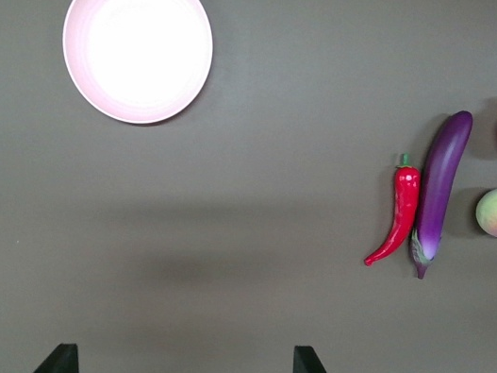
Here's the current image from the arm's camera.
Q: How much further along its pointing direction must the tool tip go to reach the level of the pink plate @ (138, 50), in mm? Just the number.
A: 357
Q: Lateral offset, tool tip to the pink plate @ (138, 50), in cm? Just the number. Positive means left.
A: +9
